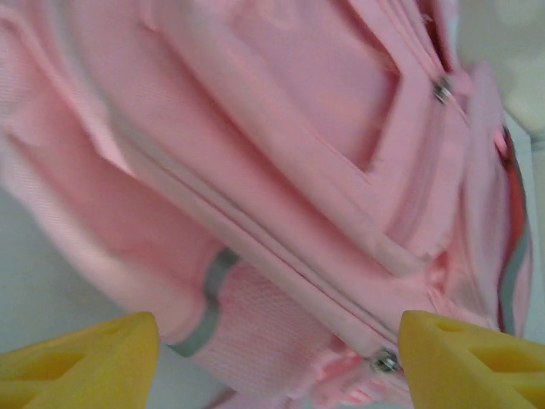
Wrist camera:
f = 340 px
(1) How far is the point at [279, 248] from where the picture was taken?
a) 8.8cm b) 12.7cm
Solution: b
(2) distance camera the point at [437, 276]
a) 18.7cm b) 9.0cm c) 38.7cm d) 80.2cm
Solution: a
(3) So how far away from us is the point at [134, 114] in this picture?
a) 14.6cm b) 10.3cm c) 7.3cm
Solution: b
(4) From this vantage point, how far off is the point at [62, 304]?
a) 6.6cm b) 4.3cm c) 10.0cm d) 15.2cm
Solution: d
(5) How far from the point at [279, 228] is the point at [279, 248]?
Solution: 0.8cm.
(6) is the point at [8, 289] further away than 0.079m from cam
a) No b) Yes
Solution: b
